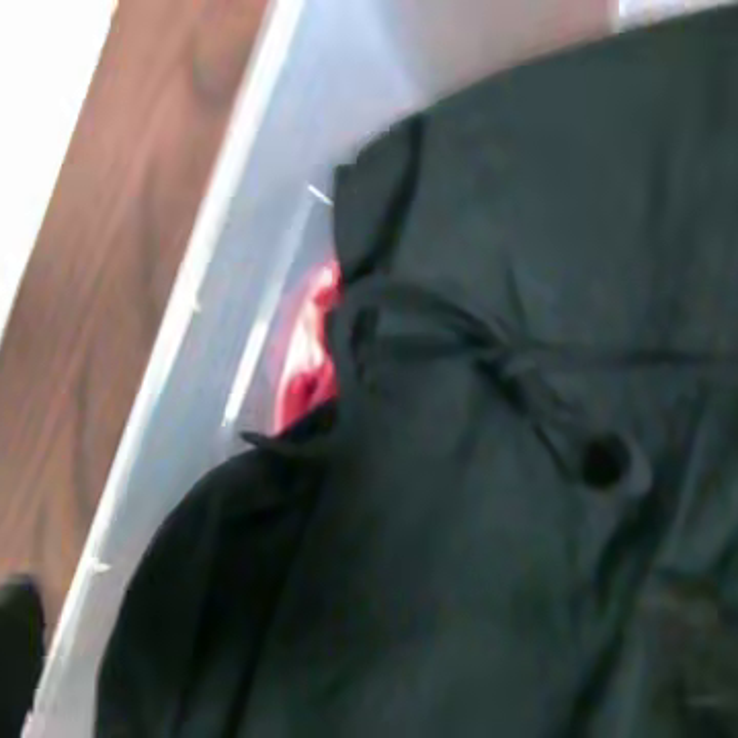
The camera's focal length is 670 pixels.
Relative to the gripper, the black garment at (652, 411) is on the right.
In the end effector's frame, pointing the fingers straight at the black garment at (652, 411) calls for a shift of 3.9 inches to the right and 1.1 inches down.
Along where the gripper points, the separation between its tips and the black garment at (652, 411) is 4.1 inches.
